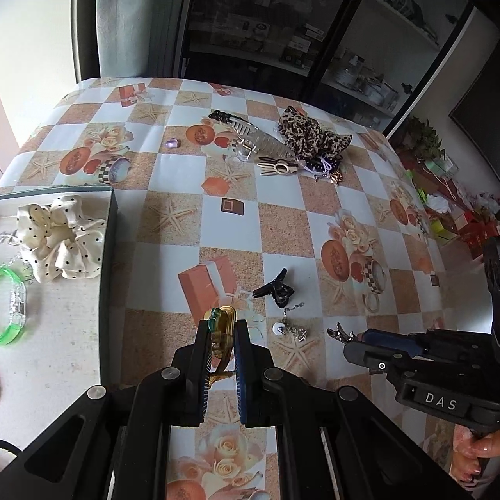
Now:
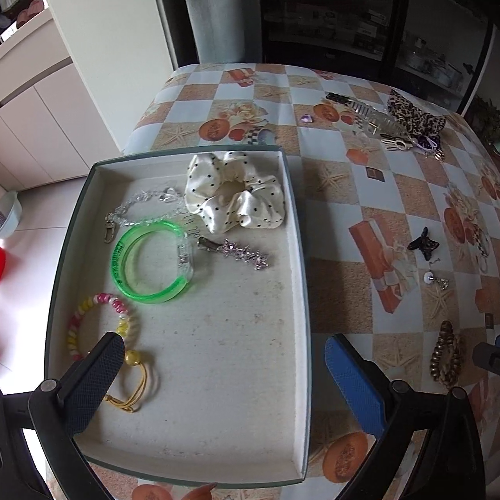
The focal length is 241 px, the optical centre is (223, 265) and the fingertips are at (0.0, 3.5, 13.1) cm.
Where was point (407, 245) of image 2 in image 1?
[253, 291]
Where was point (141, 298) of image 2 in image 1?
out of view
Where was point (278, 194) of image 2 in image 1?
[102, 240]
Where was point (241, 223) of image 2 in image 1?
[61, 273]
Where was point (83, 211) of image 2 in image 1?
out of view
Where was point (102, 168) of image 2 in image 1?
out of view
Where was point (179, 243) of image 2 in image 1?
[13, 291]
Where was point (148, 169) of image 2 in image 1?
[6, 209]
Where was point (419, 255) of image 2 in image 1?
[270, 301]
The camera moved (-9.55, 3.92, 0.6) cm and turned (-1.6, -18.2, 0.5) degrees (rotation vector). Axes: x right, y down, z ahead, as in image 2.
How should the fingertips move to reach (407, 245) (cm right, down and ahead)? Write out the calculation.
In image 1: (253, 291)
Lens distortion: too large to triangulate
Depth by eye ≈ 20.2 cm
Right of the camera ≈ 19.5 cm
Down from the camera ≈ -2.1 cm
From the fingertips = (right, down, depth) - fingertips = (19.5, -2.1, 20.2) - (0.0, 3.5, 13.1) = (19.5, -5.6, 7.1) cm
Between the fingers? no
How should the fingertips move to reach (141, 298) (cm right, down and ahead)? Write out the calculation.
In image 1: out of view, so can't triangulate
Depth by eye ≈ 18.6 cm
Right of the camera ≈ -6.7 cm
Down from the camera ≈ 2.7 cm
From the fingertips = (right, down, depth) - fingertips = (-6.7, 2.7, 18.6) - (0.0, 3.5, 13.1) = (-6.7, -0.8, 5.5) cm
Between the fingers? no
